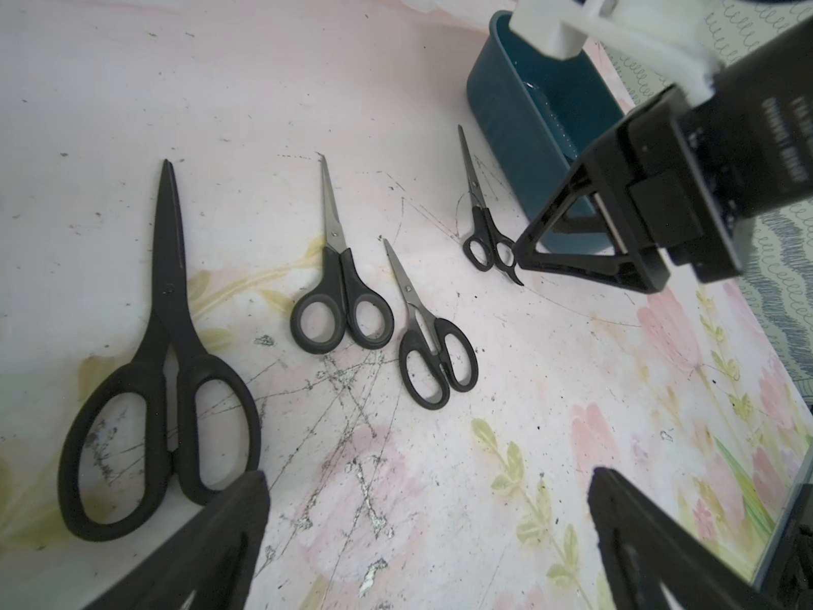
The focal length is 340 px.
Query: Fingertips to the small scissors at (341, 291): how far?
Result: Around 5.7 inches
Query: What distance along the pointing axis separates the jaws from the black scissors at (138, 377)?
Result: Around 2.3 inches
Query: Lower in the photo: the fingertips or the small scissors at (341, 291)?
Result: The fingertips
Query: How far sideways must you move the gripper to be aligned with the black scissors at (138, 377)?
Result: Left: 5.1 inches
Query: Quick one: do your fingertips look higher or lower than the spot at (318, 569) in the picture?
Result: Higher
